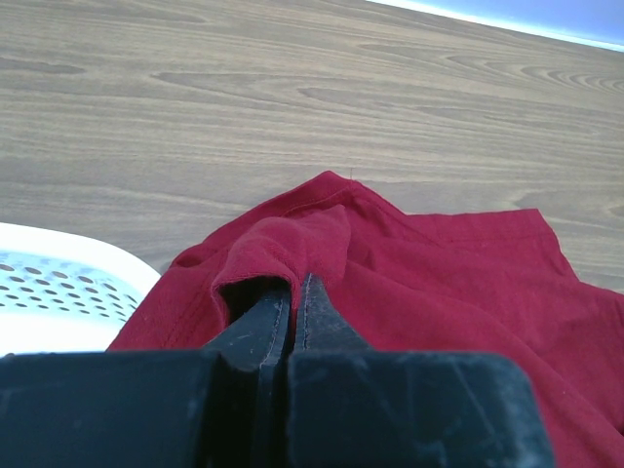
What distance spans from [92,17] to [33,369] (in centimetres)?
38.5

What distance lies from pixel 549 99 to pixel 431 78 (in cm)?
14.0

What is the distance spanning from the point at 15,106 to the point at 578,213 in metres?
0.48

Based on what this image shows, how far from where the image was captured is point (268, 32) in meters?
0.36

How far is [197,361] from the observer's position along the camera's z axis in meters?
0.04

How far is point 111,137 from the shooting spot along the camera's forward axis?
28.1cm

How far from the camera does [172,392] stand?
0.03 metres

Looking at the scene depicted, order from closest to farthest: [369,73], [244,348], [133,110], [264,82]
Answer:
[244,348], [133,110], [264,82], [369,73]

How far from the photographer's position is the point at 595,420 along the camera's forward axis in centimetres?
26.0

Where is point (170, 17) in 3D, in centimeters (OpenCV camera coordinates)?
(-13.0, -19.9, 33.8)

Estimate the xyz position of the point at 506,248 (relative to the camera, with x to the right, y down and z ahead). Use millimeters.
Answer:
(161, 7, 318)

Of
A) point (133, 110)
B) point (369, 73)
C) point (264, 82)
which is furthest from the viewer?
point (369, 73)

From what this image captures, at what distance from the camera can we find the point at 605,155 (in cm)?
39.3

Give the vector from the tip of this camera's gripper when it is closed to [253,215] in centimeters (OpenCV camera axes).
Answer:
(-3.7, -3.3, 12.2)

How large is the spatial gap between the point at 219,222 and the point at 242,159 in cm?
5.7

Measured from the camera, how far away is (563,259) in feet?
1.06

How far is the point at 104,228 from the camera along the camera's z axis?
25.5cm

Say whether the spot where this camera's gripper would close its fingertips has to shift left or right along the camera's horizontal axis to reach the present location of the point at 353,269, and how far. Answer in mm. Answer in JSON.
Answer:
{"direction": "right", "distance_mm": 33}

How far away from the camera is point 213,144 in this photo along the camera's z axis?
0.976 ft

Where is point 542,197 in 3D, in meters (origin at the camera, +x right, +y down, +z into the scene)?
(0.212, -0.039, 0.352)

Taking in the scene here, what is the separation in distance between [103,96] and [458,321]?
1.027 feet

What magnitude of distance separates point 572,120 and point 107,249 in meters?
0.46

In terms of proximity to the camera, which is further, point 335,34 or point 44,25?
point 335,34

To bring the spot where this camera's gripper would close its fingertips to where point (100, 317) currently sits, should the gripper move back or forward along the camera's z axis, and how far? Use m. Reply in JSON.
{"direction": "forward", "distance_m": 0.070}

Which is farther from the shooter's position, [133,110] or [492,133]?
[492,133]

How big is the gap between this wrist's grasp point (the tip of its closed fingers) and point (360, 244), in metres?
0.14

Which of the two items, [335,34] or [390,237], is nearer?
[390,237]
